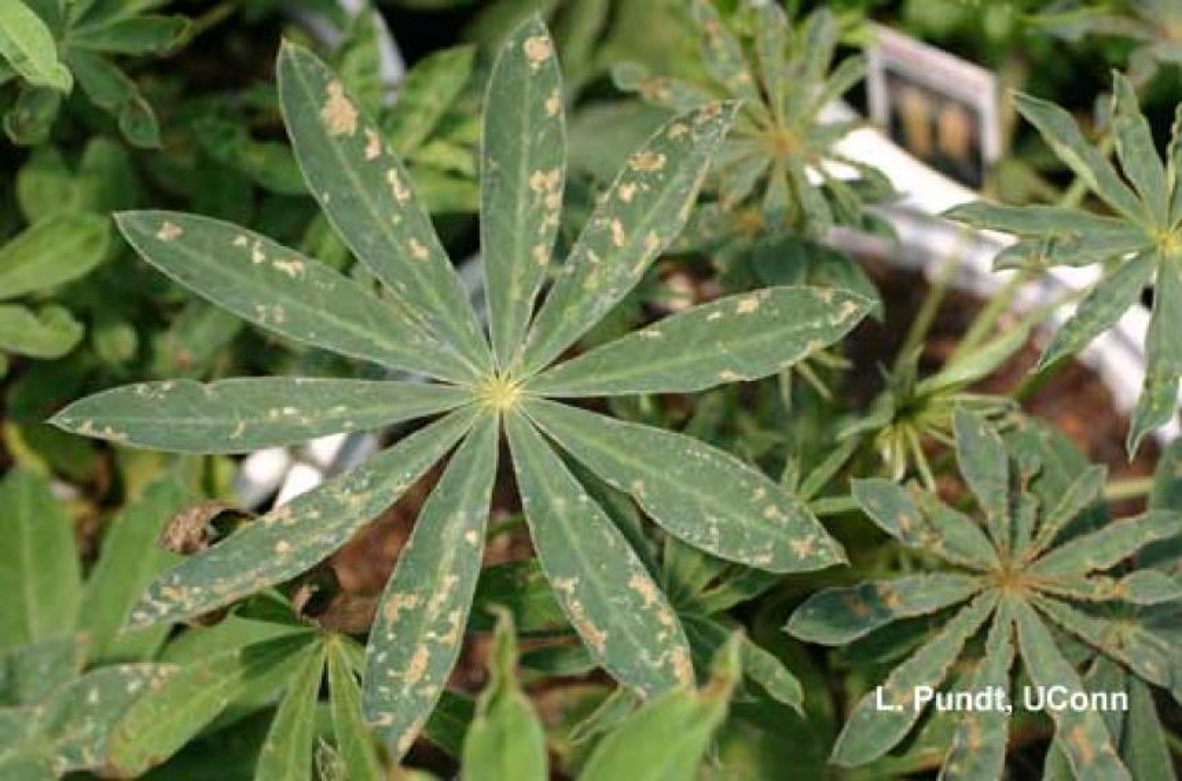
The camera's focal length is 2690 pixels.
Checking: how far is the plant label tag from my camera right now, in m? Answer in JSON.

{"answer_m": 0.597}

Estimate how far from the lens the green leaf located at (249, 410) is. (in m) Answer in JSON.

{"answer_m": 0.428}

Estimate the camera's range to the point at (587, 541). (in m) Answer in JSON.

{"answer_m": 0.425}

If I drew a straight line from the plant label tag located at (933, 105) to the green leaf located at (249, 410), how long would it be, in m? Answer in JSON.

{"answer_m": 0.223}

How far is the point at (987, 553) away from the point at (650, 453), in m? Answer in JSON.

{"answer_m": 0.065}

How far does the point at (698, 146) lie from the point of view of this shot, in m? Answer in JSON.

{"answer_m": 0.431}

